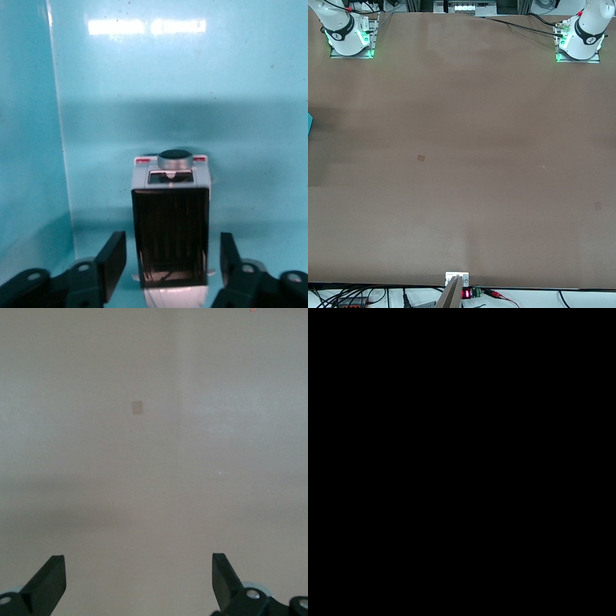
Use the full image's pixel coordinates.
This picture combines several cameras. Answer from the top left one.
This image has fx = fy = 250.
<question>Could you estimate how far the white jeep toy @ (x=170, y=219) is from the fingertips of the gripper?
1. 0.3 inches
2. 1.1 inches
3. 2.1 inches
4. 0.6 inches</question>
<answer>2.</answer>
